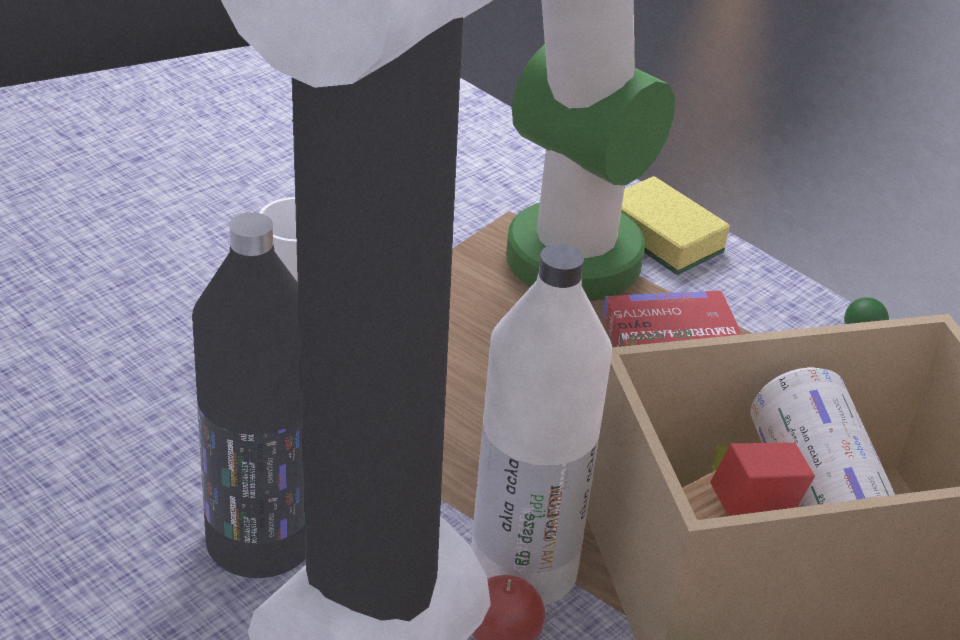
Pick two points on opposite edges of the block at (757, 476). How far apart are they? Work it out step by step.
Actual size ≈ 7.5 cm
Opposite edges: (710, 482), (811, 470)
Apparent size = √((811 - 710)² + (482 - 470)²) = 102 px
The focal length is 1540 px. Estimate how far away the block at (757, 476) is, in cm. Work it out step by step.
Distance from the camera = focal length · actual size / apparent size = 1540 · 7.5 / 102 = 113.2 cm
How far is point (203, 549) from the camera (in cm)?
124.1
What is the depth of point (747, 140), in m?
3.110
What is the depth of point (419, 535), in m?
0.916
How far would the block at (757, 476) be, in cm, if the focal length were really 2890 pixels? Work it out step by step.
Distance from the camera = focal length · actual size / apparent size = 2890 · 7.5 / 102 = 212.5 cm
